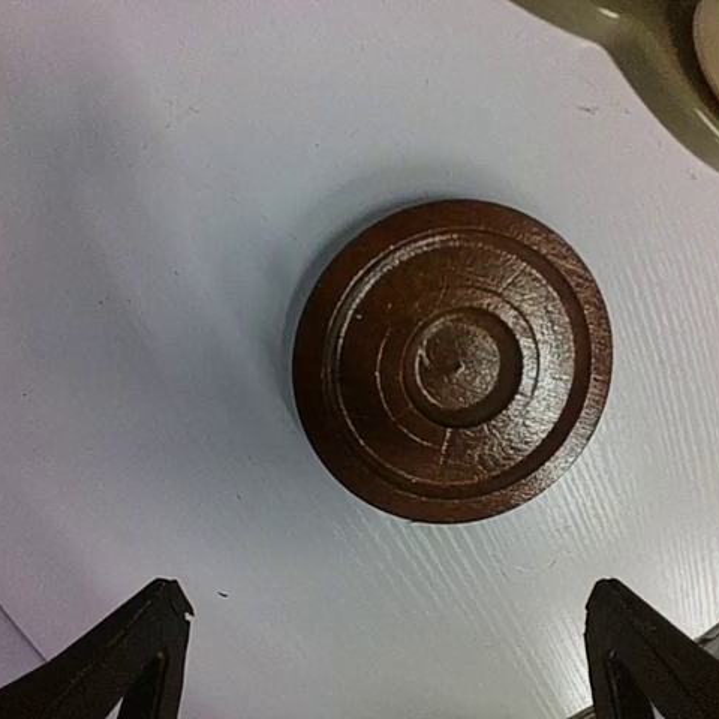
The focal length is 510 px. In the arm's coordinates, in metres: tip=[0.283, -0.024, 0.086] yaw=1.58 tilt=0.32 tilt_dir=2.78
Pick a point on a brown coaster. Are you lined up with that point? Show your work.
Brown coaster: pixel (453, 370)
Where the gripper would land: (362, 481)
Error right in the picture ~ 0.029 m
Error up in the picture ~ 0.037 m
Picture right, in the arm's axes = (cos(yaw), sin(yaw)) = (cos(1.58), sin(1.58)) = (-0.009, 1.000)
Picture up, in the arm's axes = (-sin(yaw), cos(yaw)) = (-1.000, -0.009)
Move = error right * picture right + error up * picture up = 0.029 * (-0.009, 1.000) + 0.037 * (-1.000, -0.009) = (-0.037, 0.029) m
Goal = tip + move = (0.283, -0.024) + (-0.037, 0.029) = (0.246, 0.005) m
Length of the move = sqrt((-0.037)**2 + 0.029**2) = 0.047 m
Lined up (within 0.02 m)? 0.047 >= 0.02, so no
